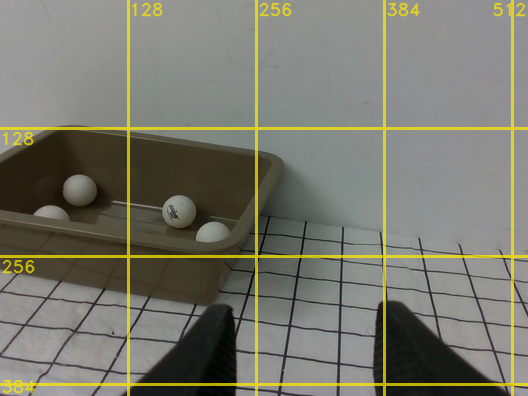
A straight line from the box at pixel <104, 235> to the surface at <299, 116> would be 27cm long.
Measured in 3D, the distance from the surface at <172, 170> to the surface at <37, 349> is 27cm.
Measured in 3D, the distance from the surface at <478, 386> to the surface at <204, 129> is 60cm.
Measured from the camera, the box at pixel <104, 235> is 47cm away.
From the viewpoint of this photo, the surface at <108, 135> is 67cm away.
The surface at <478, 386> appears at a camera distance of 8cm.
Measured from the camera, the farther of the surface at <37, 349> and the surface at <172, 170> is the surface at <172, 170>.
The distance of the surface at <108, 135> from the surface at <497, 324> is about 51cm.
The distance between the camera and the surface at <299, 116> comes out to 62cm.
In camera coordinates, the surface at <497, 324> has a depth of 51cm.
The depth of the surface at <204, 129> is 66cm.
